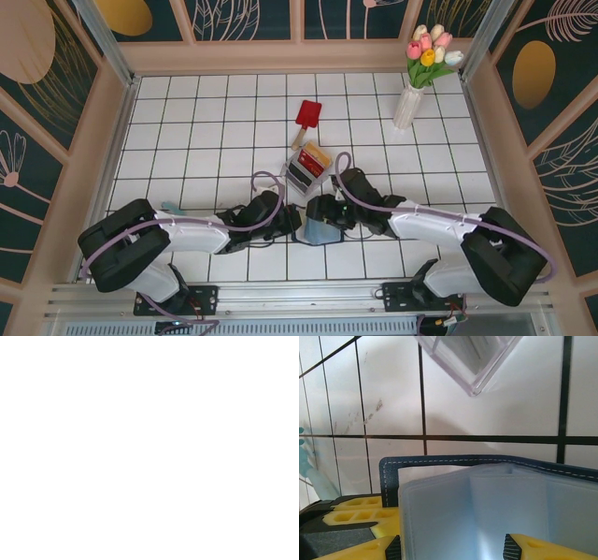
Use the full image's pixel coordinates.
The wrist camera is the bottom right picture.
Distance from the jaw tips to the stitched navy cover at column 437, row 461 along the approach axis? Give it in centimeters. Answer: 4 cm
